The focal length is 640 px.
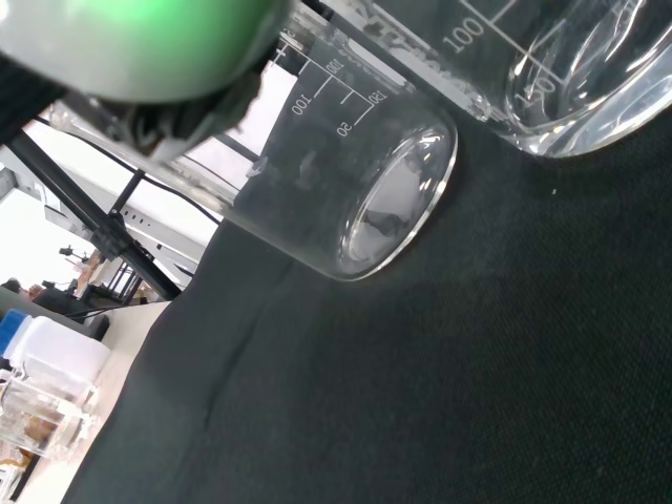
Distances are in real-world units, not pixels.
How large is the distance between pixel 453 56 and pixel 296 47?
0.085 meters

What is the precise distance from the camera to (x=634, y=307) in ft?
0.322

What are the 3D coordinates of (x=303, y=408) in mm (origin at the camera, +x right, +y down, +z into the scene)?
(-10, 44, 182)

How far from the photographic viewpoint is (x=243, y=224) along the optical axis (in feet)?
0.646

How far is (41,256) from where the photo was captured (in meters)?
4.333

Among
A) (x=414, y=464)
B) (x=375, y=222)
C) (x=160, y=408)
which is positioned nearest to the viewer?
(x=414, y=464)

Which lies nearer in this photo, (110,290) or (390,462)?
(390,462)

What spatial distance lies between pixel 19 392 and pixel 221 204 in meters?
0.487

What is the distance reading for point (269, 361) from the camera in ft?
0.746

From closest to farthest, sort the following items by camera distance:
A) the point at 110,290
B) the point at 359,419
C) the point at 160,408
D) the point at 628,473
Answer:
the point at 628,473 < the point at 359,419 < the point at 160,408 < the point at 110,290

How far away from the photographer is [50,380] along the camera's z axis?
62.9 cm

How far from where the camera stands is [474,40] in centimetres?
11.7

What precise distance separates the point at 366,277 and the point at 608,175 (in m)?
0.086

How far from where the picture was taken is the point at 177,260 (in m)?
2.681

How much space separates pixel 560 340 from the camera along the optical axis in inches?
4.27

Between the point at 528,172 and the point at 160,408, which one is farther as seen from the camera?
the point at 160,408

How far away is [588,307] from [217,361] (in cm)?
20.7

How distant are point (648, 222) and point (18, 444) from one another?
2.088 feet

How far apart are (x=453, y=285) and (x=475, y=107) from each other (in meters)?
0.040

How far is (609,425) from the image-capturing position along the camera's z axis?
0.299ft

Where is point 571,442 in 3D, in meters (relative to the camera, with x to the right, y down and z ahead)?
(0.034, 0.028, 0.095)

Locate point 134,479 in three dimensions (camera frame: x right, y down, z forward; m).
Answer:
(-0.095, 0.106, 0.301)

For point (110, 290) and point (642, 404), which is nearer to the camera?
point (642, 404)
